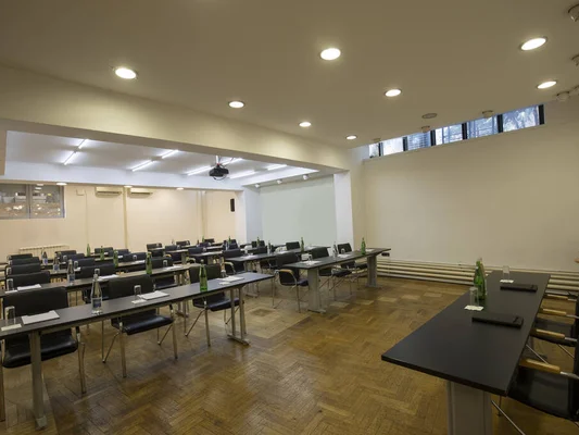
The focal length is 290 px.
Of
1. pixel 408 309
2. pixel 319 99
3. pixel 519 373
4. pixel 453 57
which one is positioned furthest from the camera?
pixel 408 309

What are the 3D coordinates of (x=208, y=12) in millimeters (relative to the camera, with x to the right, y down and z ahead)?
(-583, -1468, 2115)

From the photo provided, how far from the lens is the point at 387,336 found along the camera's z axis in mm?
3697

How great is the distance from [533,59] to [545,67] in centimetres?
37

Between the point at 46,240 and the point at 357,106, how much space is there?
10437 mm

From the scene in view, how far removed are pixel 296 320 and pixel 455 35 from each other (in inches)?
154

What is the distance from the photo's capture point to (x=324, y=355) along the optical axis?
3.29 meters

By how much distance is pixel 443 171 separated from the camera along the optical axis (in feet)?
20.3

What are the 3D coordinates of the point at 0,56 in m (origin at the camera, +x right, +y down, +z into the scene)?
(-2.52, -1.41, 2.58)

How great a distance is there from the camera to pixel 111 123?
337 cm

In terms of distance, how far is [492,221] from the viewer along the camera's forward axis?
5.58m

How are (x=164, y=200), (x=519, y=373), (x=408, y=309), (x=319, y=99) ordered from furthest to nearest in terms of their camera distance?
(x=164, y=200), (x=408, y=309), (x=319, y=99), (x=519, y=373)

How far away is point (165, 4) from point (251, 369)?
3.23m

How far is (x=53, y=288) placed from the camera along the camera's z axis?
2.95 m

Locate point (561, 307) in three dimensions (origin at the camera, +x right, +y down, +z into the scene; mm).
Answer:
(4221, 1394, 4549)

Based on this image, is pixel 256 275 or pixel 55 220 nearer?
pixel 256 275

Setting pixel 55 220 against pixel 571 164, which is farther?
pixel 55 220

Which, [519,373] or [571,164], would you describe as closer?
[519,373]

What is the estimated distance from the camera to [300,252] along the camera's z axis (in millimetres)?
6284

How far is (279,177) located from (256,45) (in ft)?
20.2

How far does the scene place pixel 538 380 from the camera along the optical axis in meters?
1.80

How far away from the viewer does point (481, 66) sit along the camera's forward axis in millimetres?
3121

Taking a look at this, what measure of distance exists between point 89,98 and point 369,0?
9.79ft
